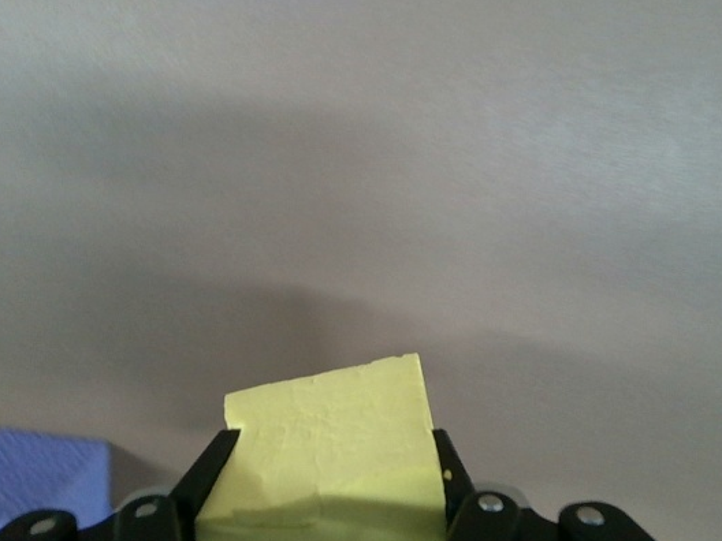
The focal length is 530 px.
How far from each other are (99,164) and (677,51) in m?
0.250

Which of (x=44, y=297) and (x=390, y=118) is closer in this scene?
(x=390, y=118)

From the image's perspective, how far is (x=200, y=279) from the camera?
0.245 m

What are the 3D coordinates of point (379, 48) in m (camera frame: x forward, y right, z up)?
(0.216, 0.008, 0.092)

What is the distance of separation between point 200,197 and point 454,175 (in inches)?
4.43

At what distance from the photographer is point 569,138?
22.0cm

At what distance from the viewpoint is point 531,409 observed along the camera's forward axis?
0.250 m

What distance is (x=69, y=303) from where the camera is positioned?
25.1cm

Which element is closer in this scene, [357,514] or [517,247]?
[357,514]

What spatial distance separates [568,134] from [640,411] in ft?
0.441

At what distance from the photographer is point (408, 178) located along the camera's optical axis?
0.748 feet

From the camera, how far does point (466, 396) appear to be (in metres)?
0.250

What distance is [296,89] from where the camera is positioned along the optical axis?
222 millimetres

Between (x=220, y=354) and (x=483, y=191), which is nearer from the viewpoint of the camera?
(x=483, y=191)

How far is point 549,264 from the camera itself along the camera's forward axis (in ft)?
0.765

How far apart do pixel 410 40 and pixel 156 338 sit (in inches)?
6.97

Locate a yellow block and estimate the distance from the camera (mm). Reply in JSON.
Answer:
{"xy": [324, 459], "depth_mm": 133}

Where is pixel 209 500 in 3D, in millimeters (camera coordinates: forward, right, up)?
(126, -35, -54)
